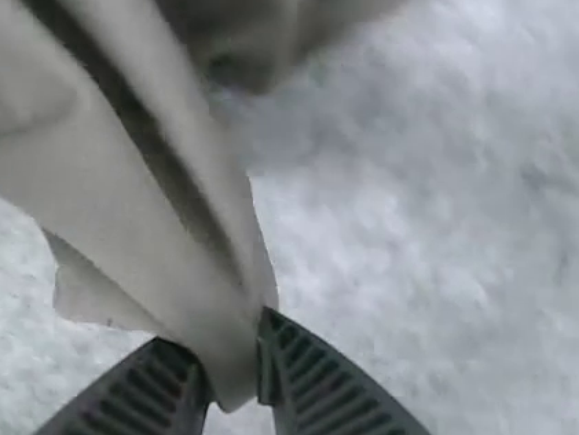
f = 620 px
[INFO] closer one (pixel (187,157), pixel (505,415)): pixel (187,157)
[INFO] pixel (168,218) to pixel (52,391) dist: 17.1 centimeters
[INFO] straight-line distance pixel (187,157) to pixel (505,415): 22.6 centimeters
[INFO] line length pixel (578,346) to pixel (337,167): 14.2 centimeters
